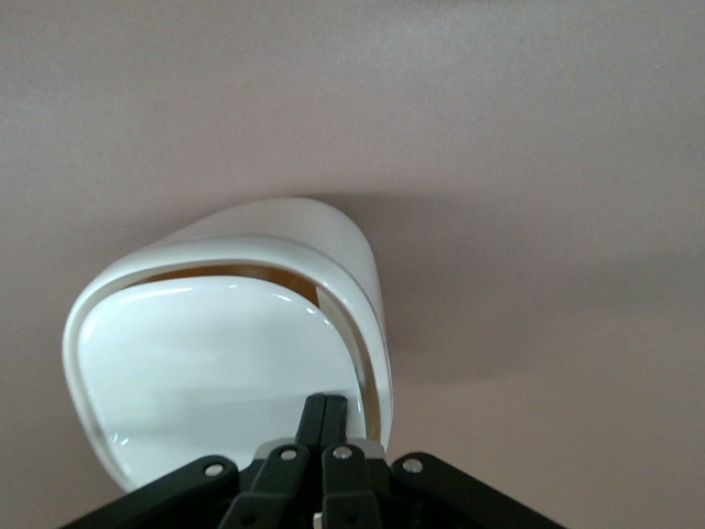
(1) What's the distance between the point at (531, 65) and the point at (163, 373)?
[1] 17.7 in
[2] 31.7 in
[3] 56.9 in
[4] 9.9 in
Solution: 4
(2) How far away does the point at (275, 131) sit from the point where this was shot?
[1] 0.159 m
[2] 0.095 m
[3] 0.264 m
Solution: 3
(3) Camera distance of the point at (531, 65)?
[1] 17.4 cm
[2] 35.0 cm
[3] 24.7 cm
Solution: 3
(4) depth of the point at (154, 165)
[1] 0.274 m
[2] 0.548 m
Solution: 1
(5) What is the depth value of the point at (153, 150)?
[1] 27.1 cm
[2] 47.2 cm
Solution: 1
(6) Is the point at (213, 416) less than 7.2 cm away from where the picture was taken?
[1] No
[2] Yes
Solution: 1
